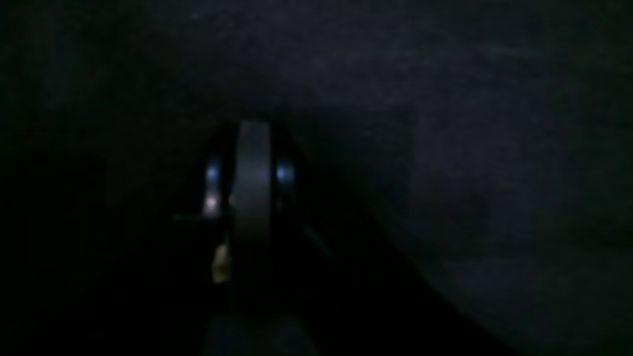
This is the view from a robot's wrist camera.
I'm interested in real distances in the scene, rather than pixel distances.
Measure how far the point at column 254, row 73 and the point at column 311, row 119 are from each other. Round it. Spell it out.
two centimetres
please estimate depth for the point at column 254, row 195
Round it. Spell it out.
nine centimetres
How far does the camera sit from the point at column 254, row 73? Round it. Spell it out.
eleven centimetres
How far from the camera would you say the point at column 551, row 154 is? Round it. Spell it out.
twelve centimetres
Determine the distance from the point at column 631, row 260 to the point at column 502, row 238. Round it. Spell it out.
four centimetres
